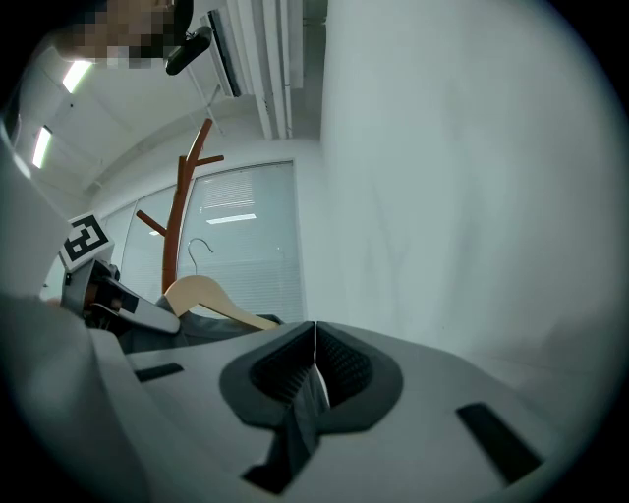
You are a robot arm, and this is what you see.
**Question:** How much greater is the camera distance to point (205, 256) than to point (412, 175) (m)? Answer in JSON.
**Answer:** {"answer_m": 0.694}

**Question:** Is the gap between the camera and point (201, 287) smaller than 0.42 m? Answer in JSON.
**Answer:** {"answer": true}

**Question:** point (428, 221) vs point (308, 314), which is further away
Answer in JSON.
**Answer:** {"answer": "point (308, 314)"}

